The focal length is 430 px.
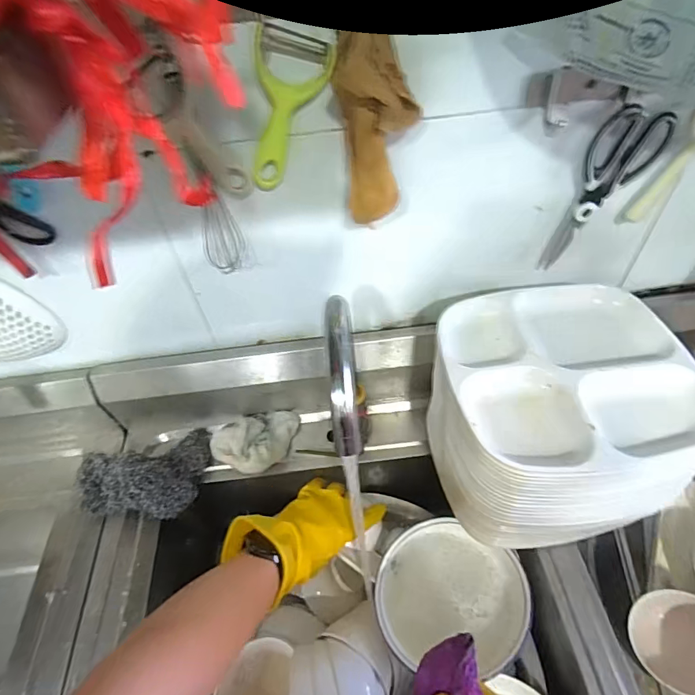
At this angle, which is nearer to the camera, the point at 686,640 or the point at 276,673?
the point at 276,673

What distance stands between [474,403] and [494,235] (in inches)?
8.95

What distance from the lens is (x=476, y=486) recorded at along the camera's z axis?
47.4 centimetres

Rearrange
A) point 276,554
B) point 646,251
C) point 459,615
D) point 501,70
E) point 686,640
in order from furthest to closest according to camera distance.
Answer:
point 686,640 > point 646,251 > point 459,615 > point 276,554 > point 501,70

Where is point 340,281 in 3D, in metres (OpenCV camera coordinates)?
(-0.010, -0.088, 0.573)

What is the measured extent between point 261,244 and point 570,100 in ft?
1.163

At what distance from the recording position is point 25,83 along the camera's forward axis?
0.132 metres

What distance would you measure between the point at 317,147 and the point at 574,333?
14.00 inches

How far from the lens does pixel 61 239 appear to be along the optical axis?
0.480m

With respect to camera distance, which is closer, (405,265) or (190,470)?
(405,265)

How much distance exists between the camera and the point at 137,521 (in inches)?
23.46

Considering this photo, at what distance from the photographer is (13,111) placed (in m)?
0.126

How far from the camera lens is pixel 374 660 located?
51.4 cm

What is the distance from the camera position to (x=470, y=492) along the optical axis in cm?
48.9

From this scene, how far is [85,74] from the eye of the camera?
0.494ft

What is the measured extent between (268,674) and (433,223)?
0.588 meters

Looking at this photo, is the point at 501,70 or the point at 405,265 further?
the point at 405,265

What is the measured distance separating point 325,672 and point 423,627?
12.7 centimetres

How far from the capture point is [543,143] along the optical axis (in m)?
0.454

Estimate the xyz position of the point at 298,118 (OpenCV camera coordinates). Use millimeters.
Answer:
(-46, -214, 405)

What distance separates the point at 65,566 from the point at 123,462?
143 millimetres

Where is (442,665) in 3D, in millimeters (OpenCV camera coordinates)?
(85, 286, 389)

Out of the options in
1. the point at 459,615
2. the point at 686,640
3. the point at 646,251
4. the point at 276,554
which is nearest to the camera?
the point at 276,554
